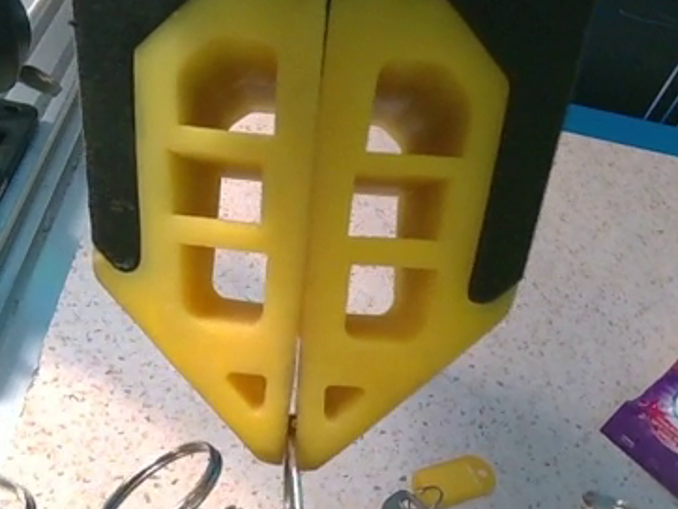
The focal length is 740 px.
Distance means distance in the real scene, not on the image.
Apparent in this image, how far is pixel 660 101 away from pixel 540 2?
2.443 feet

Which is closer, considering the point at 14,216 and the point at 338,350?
the point at 338,350

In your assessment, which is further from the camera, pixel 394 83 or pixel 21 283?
pixel 21 283

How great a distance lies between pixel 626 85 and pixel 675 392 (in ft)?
1.302

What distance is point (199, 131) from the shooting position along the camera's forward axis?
80 mm

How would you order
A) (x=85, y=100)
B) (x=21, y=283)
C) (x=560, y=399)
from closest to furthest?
(x=85, y=100) → (x=21, y=283) → (x=560, y=399)

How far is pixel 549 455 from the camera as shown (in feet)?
1.320

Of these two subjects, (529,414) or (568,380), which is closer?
(529,414)

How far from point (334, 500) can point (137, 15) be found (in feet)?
1.008

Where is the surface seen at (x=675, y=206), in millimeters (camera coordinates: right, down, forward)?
(280, -39, 635)

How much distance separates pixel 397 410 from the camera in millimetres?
397

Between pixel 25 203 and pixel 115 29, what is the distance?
0.409 m

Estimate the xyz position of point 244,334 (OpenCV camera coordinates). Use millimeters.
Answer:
(-12, 10, 89)

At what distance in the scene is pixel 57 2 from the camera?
619mm

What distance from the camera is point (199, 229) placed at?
0.276 ft

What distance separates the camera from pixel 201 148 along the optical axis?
80 millimetres

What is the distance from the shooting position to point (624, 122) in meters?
0.749

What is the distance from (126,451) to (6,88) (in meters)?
0.188

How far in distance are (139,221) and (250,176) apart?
1.4cm

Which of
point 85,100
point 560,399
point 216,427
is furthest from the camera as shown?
point 560,399

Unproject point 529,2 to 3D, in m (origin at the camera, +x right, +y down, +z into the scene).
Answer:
(0.019, -0.025, 0.076)

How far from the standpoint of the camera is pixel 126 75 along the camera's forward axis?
7.7 cm

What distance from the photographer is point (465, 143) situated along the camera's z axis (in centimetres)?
8.2
